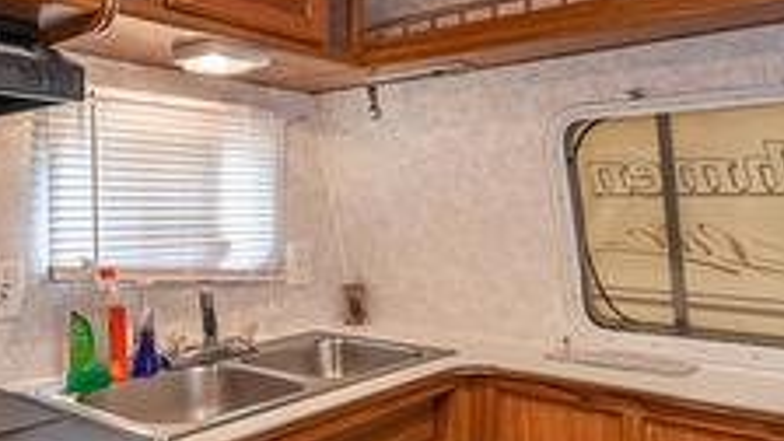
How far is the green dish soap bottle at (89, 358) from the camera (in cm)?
182.9
